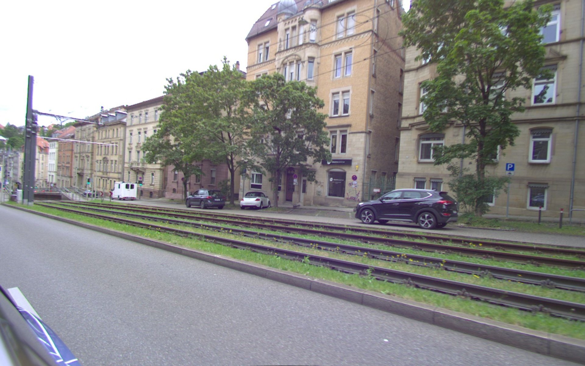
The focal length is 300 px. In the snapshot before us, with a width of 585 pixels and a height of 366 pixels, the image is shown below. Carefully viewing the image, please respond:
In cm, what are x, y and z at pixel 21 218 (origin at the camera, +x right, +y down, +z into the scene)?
(-1281, 171, 1459)

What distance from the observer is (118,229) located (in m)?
9.43

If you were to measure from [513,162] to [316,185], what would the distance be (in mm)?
15096

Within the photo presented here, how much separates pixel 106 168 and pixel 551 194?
2817 inches

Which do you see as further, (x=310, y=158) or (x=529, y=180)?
(x=310, y=158)

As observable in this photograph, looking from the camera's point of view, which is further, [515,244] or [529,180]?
[529,180]

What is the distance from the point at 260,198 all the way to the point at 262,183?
26.1ft

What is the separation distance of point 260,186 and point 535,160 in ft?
76.9

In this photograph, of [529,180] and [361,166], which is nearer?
[529,180]

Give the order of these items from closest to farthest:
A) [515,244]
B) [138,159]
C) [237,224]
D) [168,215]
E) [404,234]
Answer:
[515,244] → [404,234] → [237,224] → [168,215] → [138,159]

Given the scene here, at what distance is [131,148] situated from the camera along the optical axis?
184ft

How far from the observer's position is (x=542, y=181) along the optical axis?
1743cm

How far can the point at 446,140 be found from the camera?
2087 centimetres

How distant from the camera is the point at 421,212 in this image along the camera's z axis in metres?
12.6

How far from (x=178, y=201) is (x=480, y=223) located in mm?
32743

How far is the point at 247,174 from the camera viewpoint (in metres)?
28.8

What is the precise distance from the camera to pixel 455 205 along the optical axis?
1190cm

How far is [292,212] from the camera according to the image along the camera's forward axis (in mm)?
22259

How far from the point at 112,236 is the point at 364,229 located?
7.94 m

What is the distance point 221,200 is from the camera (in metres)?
24.0

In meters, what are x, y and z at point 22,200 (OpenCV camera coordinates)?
(-23.30, 1.58, 26.65)

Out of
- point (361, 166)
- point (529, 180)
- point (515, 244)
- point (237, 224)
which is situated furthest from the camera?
point (361, 166)

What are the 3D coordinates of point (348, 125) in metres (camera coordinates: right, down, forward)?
(5.16, -4.64, 25.94)
